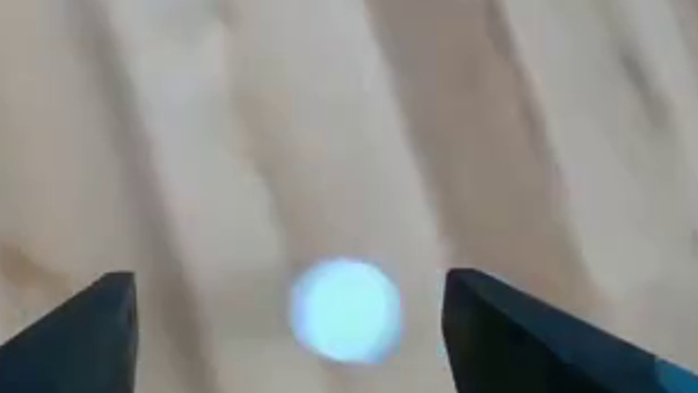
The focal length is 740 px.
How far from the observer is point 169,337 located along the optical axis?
25.7 centimetres

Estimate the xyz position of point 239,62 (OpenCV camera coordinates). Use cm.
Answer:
(-4.0, -4.8, 26.0)

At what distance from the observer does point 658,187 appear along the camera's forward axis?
0.871ft

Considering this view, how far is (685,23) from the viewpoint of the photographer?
0.876 ft

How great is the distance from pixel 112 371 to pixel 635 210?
0.218m

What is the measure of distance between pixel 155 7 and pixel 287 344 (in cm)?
12.9

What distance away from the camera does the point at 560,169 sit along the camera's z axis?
0.867ft

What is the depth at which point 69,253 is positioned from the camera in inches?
10.08

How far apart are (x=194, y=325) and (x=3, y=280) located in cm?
7.3

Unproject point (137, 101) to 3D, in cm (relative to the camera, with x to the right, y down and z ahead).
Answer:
(-7.7, -3.5, 25.8)

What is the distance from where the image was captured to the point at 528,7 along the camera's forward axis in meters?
0.265

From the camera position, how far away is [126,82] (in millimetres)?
258

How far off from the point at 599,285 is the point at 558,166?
0.042 metres

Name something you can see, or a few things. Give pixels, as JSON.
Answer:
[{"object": "white-capped bottle", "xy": [346, 310]}]

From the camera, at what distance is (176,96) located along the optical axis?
259mm
